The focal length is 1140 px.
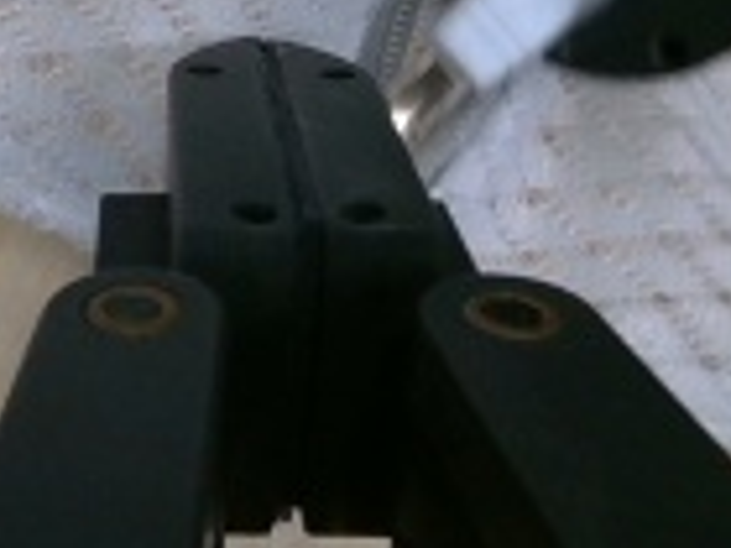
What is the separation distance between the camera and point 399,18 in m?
0.117

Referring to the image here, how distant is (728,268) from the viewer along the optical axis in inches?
5.39

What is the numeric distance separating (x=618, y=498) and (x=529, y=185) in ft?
0.228

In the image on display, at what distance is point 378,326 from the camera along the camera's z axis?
0.075 meters

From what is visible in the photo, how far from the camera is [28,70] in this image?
102mm

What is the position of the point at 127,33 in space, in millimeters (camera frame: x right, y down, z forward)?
(-23, -23, 106)

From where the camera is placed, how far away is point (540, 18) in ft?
0.350

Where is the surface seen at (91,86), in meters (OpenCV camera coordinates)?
(-0.026, -0.018, 0.105)

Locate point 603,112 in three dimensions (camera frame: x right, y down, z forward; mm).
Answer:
(25, -18, 127)

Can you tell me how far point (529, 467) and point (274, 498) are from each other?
0.025 meters

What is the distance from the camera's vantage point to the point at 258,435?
77 mm

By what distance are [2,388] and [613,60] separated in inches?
2.57

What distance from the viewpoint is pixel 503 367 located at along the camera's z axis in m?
0.067

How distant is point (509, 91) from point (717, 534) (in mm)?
71

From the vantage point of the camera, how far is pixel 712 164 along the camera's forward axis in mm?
134

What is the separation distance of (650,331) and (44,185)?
69 millimetres

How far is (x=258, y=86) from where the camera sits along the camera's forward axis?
8.5 cm
